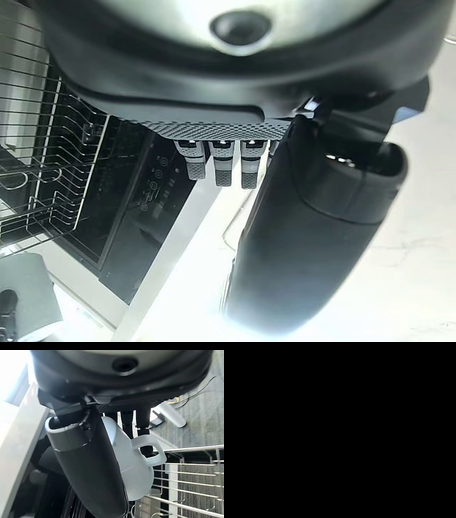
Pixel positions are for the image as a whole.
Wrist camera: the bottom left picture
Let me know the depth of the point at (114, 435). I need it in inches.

4.2in

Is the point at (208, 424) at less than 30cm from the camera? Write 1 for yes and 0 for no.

0

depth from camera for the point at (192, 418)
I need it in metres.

0.707m

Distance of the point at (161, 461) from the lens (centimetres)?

13.4cm

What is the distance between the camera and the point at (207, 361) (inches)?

1.8in

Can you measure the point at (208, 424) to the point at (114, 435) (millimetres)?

768mm

